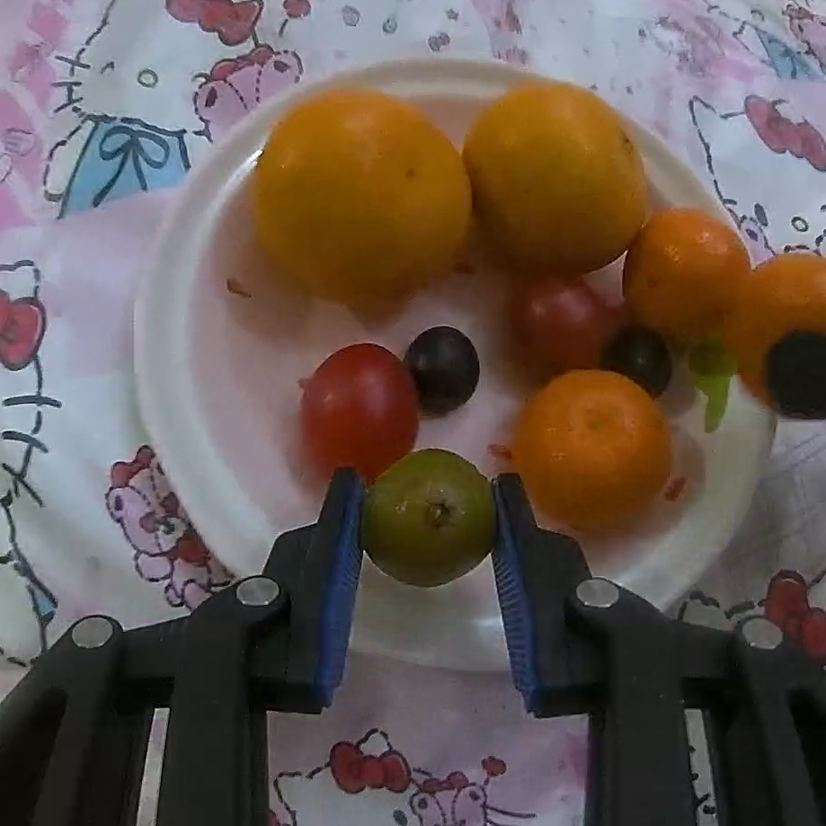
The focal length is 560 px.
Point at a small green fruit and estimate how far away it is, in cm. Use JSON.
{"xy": [432, 526], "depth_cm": 10.0}
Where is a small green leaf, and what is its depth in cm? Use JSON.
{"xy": [712, 366], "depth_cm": 16.8}
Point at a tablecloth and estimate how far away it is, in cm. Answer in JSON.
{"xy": [60, 39], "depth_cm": 18.2}
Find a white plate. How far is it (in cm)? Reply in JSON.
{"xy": [206, 273], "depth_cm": 15.5}
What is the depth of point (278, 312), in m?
0.166
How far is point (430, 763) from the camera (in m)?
0.131
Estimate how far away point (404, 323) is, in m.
0.174
